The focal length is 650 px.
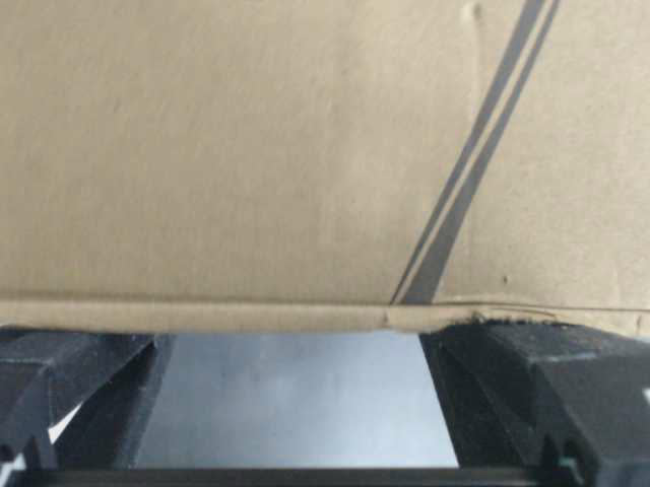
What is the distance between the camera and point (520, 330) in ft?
0.35

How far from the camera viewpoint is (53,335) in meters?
0.11

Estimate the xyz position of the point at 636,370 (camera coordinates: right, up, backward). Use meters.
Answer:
(0.045, -0.019, -0.090)

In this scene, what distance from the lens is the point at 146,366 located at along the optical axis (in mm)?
138

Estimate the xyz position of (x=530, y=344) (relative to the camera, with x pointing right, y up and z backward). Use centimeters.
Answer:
(3.3, -1.6, -9.9)

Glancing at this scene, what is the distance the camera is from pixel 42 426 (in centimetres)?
9.3

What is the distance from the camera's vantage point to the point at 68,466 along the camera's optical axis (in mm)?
121

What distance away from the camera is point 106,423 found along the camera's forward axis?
128mm

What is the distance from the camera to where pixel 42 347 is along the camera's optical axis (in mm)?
100

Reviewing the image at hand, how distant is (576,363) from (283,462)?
5.10 inches

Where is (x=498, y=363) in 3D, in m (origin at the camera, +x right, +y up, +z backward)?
(0.030, -0.020, -0.105)

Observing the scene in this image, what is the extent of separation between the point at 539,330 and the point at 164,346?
0.275ft

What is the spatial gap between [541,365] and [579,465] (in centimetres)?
1.4

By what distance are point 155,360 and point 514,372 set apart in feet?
0.26

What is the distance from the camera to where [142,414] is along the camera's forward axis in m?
0.14

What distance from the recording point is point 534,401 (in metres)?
0.09
